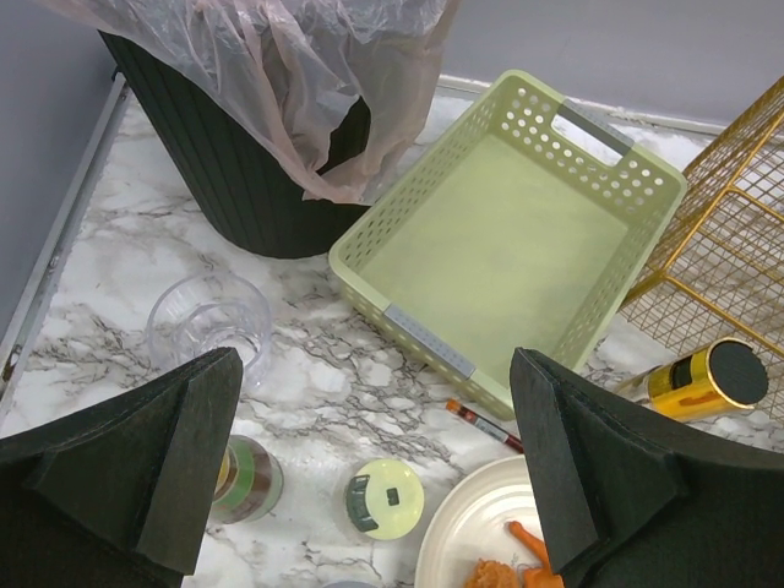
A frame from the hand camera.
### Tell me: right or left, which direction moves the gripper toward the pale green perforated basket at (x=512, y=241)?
Right

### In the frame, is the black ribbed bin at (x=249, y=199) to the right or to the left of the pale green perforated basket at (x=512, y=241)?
Left

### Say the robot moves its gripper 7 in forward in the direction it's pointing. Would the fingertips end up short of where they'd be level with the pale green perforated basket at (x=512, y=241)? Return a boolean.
True

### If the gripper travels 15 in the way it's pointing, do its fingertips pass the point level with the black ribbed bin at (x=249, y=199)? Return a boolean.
True

